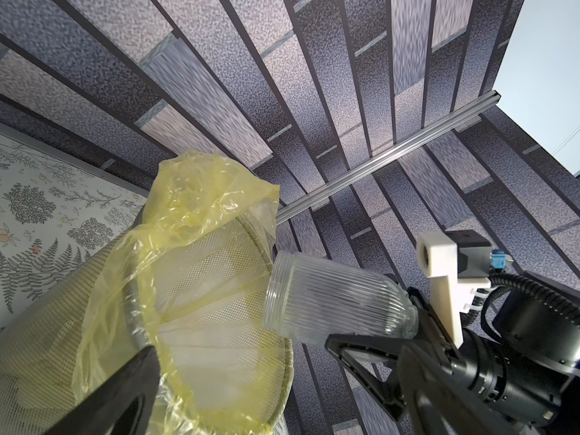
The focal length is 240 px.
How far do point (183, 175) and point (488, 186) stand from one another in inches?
33.09

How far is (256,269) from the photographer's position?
355 millimetres

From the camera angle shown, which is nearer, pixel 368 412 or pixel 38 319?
pixel 38 319

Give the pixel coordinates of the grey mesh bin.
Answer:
(37, 357)

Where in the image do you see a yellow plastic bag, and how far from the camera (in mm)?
(210,196), 180 mm

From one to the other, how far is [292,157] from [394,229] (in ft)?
1.254

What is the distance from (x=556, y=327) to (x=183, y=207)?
30.0cm

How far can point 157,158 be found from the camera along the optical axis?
0.545 meters

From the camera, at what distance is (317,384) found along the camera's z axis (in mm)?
750

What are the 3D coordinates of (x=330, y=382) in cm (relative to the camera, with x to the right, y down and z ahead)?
(11.7, 46.0, 73.9)

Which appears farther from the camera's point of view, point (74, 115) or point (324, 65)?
point (324, 65)

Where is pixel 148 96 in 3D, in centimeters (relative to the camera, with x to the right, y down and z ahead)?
(-25.7, -20.5, 42.5)

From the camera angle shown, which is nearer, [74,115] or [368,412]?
[74,115]

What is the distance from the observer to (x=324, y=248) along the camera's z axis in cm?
86.1

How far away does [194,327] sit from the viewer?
0.358 metres

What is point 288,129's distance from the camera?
0.625 meters

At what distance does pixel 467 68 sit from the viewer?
0.678m

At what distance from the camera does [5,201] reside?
31.5 cm

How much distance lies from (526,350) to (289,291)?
20.4 cm
